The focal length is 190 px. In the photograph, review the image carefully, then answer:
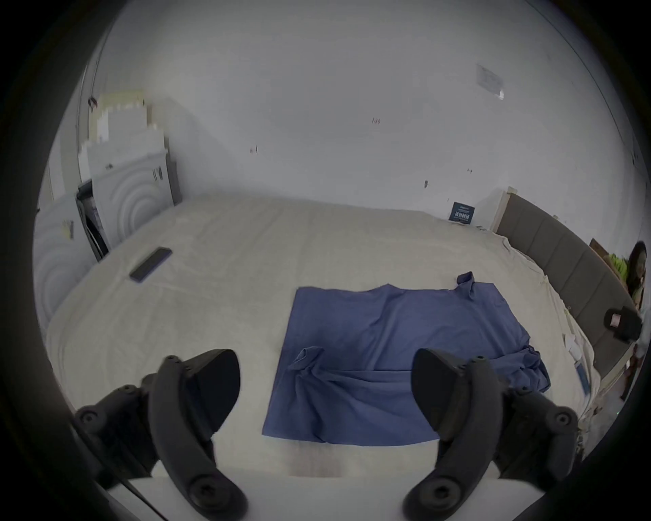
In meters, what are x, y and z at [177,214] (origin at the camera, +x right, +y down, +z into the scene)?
(-0.740, -0.230, 0.757)

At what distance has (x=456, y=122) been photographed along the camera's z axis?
0.714m

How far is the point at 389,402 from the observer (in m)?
0.249

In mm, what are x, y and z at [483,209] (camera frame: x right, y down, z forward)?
(1050, -343, 970)

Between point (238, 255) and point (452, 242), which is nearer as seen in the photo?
point (238, 255)

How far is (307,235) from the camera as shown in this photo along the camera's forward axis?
658mm

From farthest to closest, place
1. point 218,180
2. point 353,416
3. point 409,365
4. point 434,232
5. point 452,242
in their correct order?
1. point 218,180
2. point 434,232
3. point 452,242
4. point 409,365
5. point 353,416

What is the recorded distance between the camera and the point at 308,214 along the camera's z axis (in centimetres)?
82.8

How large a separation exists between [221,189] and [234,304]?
99.1 centimetres

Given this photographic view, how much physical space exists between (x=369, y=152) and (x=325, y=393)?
3.395 ft

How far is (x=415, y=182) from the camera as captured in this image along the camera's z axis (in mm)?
957

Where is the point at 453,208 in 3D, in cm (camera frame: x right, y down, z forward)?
(79.3, -33.0, 100.4)

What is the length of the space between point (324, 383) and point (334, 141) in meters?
1.022

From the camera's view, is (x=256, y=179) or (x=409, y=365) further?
(x=256, y=179)

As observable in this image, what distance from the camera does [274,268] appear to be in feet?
1.624

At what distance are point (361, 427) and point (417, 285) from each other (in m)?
0.384

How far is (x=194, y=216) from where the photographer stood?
29.06 inches

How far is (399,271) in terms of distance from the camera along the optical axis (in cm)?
53.3

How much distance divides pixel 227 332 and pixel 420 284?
0.490m

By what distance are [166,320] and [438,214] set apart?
1344 mm

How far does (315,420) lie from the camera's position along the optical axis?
0.222 meters

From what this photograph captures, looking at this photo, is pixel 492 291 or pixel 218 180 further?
pixel 218 180

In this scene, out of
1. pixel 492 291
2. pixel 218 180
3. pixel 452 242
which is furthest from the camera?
pixel 218 180
